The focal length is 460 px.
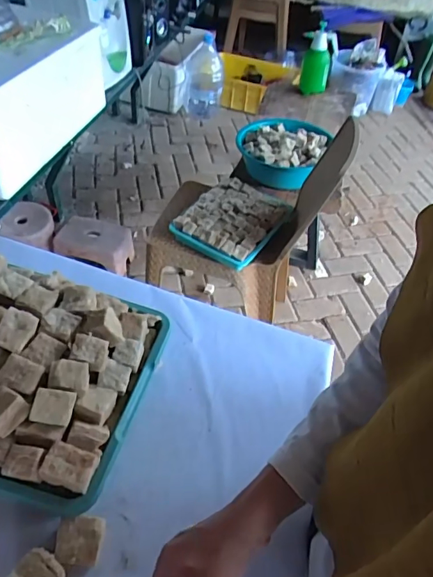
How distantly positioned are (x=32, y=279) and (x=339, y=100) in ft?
6.26

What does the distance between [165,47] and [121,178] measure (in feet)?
2.48

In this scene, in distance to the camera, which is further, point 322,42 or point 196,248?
point 322,42

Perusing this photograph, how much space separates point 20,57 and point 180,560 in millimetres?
1448

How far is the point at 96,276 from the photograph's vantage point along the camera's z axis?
736 mm

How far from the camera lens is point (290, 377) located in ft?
2.11

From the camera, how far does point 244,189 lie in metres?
1.48

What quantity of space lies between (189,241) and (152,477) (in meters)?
0.89

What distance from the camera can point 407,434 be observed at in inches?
11.79

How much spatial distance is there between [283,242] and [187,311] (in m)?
0.73

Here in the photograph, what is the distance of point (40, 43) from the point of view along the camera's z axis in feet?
4.69

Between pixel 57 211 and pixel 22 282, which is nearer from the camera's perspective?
pixel 22 282

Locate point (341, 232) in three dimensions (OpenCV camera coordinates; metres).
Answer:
(0.572, -0.256, 2.111)

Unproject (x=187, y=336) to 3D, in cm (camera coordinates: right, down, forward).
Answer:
(-4.2, 6.9, 66.1)

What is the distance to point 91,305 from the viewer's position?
563 millimetres

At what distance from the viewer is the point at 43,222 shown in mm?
1771

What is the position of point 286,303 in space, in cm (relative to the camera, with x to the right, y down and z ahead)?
(27.5, 5.8, 181.7)

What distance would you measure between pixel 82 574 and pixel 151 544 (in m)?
0.07

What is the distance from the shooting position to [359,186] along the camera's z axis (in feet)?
7.85

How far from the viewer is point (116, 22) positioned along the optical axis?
1849mm

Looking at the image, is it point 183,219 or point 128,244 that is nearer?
point 183,219

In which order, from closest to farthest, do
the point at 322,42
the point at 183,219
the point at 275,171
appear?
the point at 183,219 < the point at 275,171 < the point at 322,42

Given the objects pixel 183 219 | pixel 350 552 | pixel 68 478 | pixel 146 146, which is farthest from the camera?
pixel 146 146
